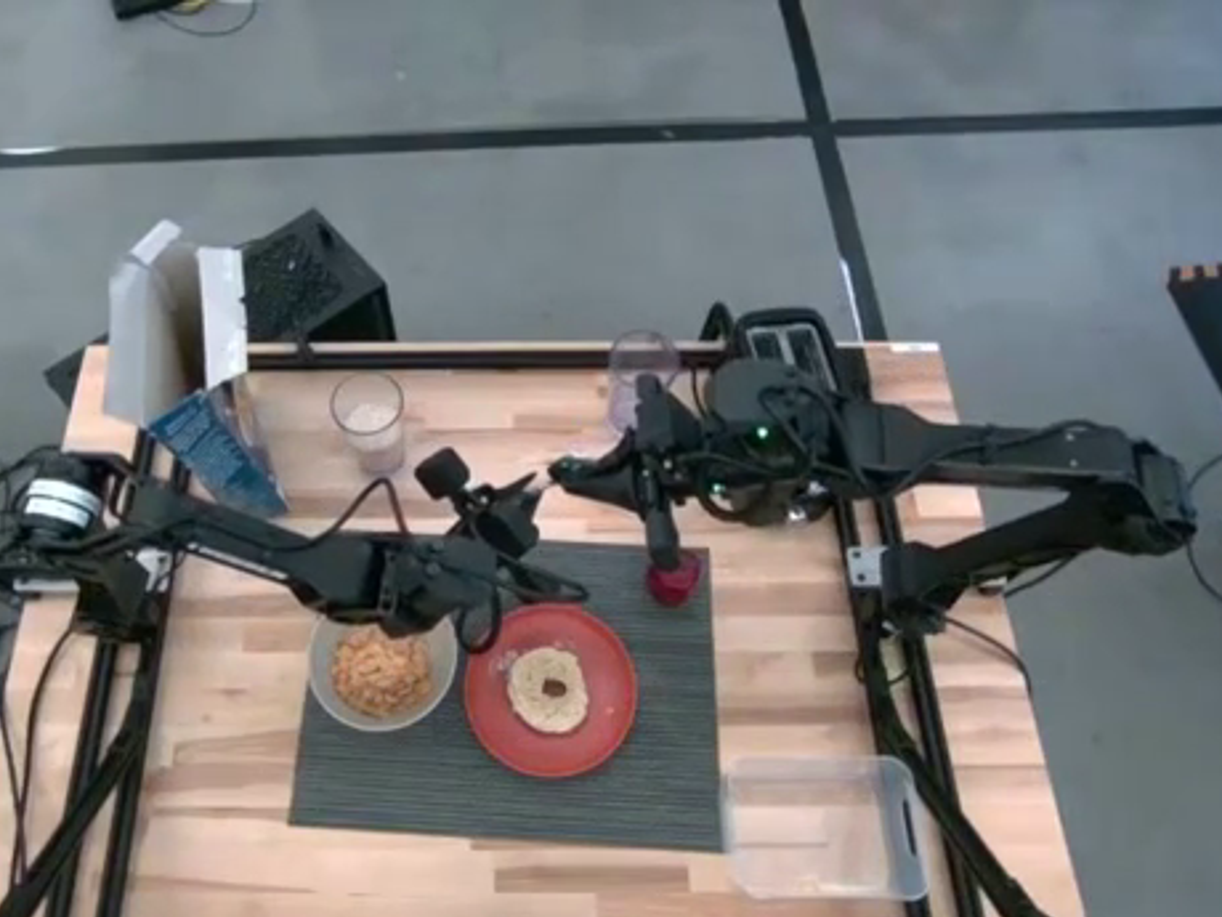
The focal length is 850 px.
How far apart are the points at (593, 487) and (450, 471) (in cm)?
14.5
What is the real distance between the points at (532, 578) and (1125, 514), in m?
0.50
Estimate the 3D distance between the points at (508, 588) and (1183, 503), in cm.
58.0
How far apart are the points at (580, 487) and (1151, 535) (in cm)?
45.7
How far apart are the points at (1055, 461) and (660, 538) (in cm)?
30.9
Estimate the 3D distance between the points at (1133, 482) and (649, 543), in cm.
36.7
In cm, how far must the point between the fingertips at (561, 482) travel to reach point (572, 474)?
1.3
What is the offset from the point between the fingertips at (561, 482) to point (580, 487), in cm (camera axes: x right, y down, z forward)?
1.5, 0.5, -1.8
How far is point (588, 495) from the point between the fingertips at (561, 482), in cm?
2.8
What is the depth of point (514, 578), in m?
0.86
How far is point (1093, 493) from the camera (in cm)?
65.9
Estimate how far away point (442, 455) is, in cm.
81.4
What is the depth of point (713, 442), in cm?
71.3
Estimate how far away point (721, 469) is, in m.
0.71
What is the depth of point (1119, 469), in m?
0.64
